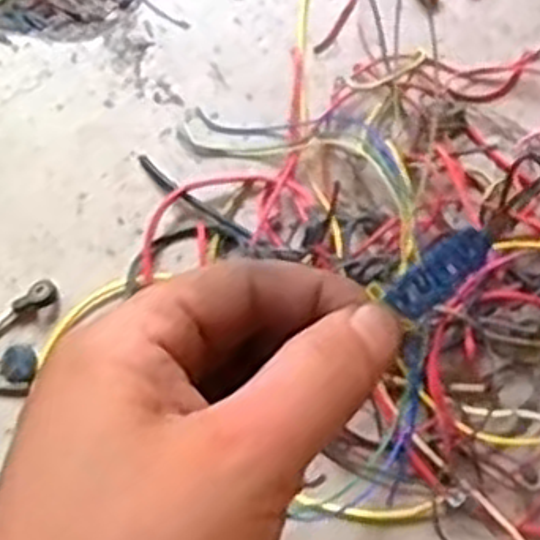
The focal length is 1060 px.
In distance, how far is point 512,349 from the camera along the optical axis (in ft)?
2.160

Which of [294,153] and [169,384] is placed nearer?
[169,384]

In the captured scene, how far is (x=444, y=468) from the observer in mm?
654

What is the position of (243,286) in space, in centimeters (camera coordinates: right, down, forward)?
(-0.6, 0.4, 26.1)

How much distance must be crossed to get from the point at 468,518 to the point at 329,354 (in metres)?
0.443

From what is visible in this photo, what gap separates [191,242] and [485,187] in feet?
0.636

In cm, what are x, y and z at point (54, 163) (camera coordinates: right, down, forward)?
(-14.2, -7.2, 71.8)

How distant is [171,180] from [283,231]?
8.2 cm

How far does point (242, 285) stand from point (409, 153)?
0.437 m

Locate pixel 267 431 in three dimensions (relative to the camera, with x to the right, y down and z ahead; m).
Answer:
(0.000, 0.033, 0.223)

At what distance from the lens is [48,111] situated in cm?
72.1

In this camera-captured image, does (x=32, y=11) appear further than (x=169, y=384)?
Yes

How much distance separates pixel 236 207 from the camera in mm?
696

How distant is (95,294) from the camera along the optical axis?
0.693 meters

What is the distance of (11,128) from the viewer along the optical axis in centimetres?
72.2

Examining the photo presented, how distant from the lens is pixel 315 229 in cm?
66.4

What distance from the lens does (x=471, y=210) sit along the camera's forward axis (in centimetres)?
65.8

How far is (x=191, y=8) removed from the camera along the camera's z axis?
730mm

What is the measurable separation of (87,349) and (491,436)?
1.443 feet

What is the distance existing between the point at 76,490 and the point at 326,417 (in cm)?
5.4
